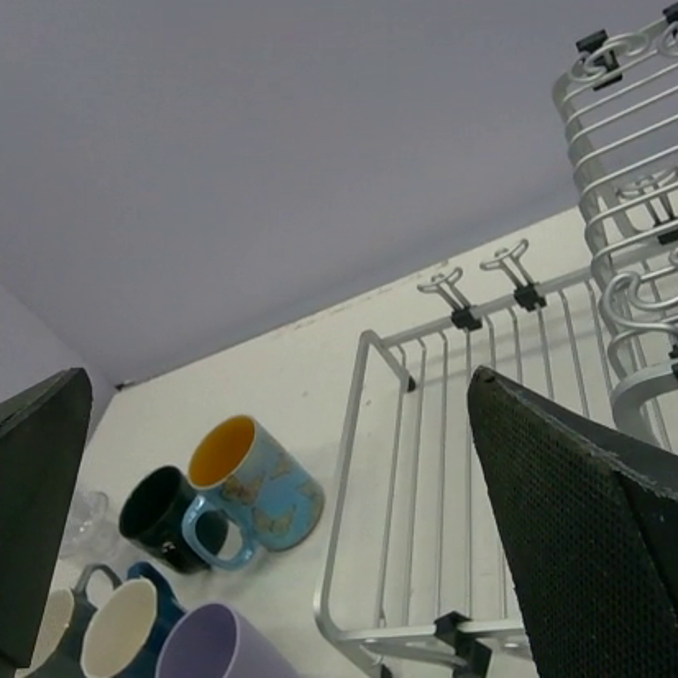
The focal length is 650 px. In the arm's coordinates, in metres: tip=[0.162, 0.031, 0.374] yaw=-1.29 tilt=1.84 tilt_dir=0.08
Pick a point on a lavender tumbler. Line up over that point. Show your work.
Lavender tumbler: at (214, 644)
Where the gripper would land: below the image
Offset right in the image ≈ -0.277 m
Offset up in the image ≈ 0.170 m
Image right, in the arm's axes = (cos(yaw), sin(yaw)) = (cos(-1.29), sin(-1.29)) = (0.277, -0.961)
Image up, in the arm's axes = (-sin(yaw), cos(yaw)) = (0.961, 0.277)
Move = offset right × image right + offset up × image up = -0.277 × (0.277, -0.961) + 0.170 × (0.961, 0.277) = (0.087, 0.313) m
New position = tip + move = (0.162, 0.031) + (0.087, 0.313) = (0.249, 0.344) m
Distance to move = √(0.087² + 0.313²) = 0.325 m
Lined up before the move (within 0.02 m)? 0.325 ≥ 0.02, so no
